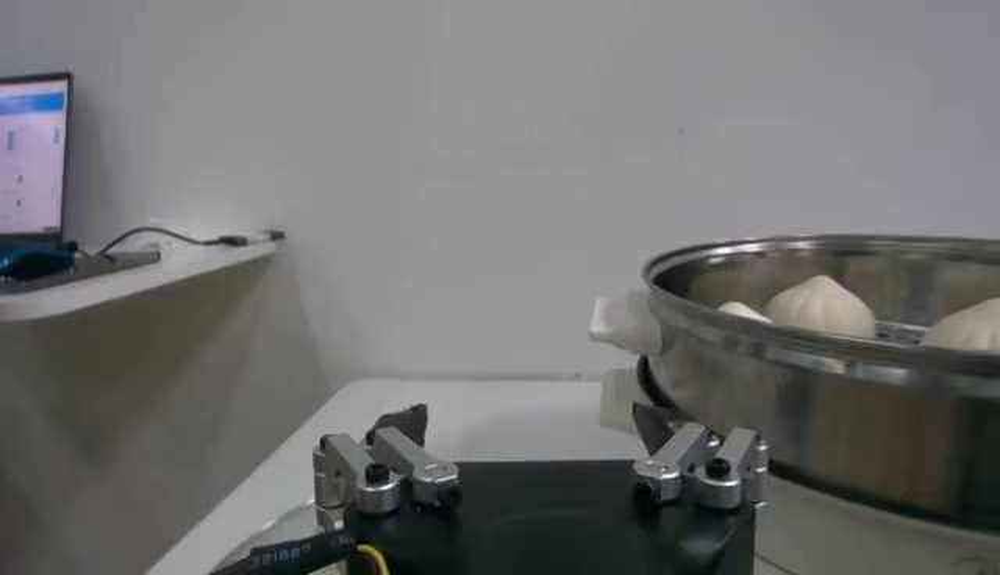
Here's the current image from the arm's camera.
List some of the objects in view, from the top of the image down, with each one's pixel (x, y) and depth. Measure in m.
laptop: [35, 111], 0.730 m
blue computer mouse: [28, 263], 0.512 m
white steamed bun: [816, 303], 0.372 m
stainless steel steamer pot: [894, 422], 0.205 m

